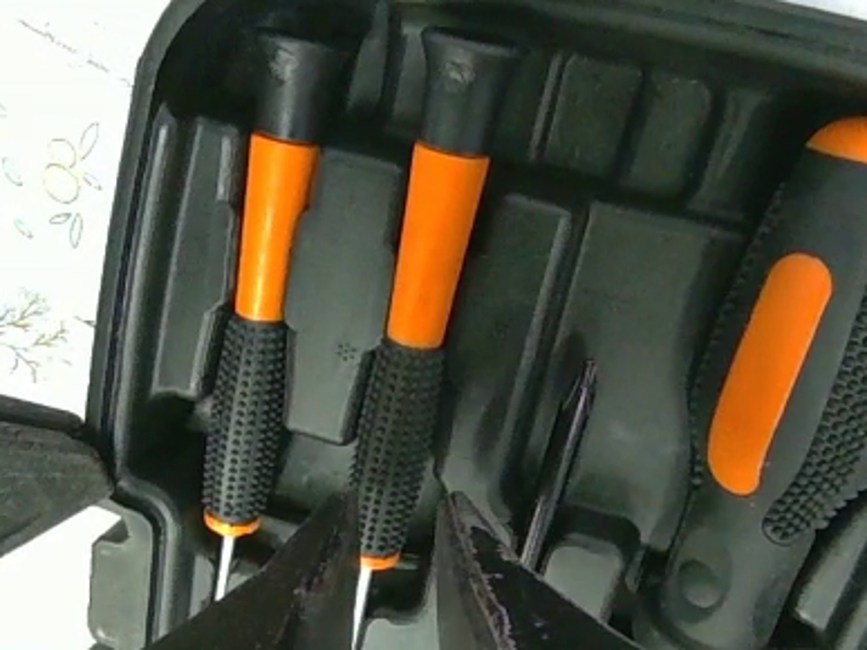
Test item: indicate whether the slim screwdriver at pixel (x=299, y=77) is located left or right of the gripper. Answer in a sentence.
From the hand's current position, the slim screwdriver at pixel (x=299, y=77) is to the left.
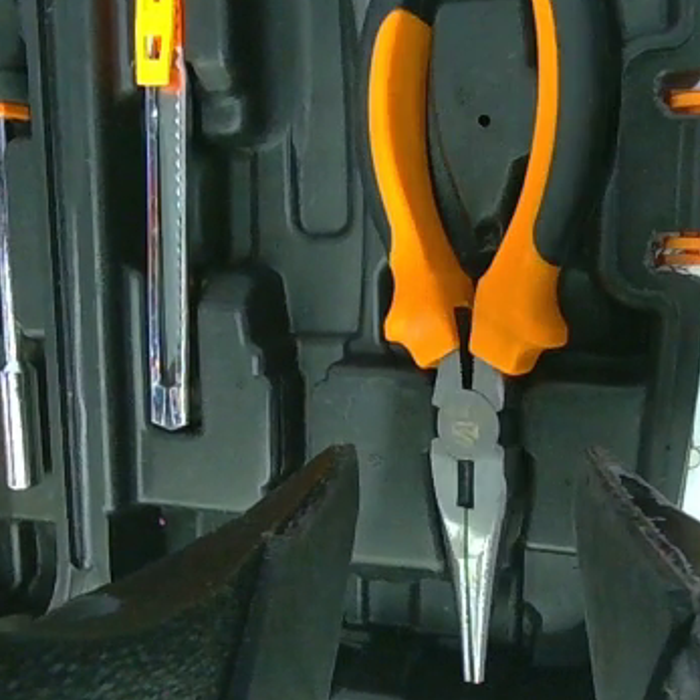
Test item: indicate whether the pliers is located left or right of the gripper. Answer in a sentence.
From the hand's current position, the pliers is to the right.
